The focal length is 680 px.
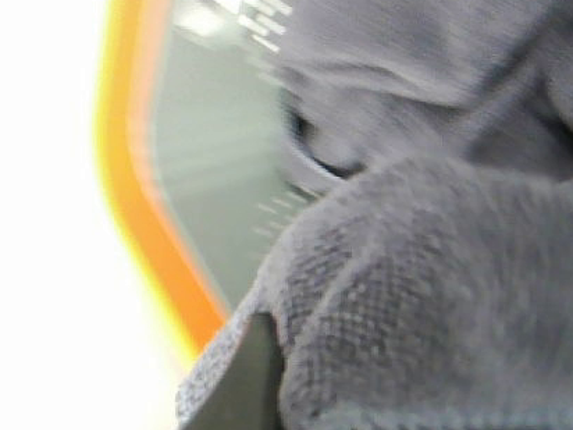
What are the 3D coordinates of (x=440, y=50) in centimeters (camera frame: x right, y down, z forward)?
(5.4, -5.8, 23.8)

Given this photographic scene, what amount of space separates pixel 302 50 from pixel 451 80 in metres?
0.07

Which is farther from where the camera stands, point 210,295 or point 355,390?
point 210,295

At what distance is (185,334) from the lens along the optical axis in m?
0.29

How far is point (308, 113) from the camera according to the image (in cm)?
31.5

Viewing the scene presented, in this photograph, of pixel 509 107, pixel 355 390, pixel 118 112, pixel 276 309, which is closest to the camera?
pixel 355 390

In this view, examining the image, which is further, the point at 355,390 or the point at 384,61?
the point at 384,61

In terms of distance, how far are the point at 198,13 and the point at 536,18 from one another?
13.4 centimetres

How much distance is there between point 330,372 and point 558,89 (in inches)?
6.81

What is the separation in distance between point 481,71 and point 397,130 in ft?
0.19

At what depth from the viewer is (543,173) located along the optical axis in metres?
0.25

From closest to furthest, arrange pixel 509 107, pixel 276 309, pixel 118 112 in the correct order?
pixel 276 309 → pixel 509 107 → pixel 118 112

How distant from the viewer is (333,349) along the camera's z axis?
0.09 meters

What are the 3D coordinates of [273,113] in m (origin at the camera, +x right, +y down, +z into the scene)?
(-0.007, -0.050, 0.335)

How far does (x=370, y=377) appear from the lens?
0.08 meters

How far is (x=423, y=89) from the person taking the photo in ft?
0.83

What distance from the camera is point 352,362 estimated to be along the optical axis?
0.08 meters

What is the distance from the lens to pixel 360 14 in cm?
25.2

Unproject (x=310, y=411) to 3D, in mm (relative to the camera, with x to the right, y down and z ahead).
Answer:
(3, 23, 81)

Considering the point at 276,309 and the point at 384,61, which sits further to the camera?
the point at 384,61

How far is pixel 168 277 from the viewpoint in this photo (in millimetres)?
296

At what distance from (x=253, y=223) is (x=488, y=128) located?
0.12 m

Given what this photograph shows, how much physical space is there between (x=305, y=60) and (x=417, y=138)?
0.06 metres
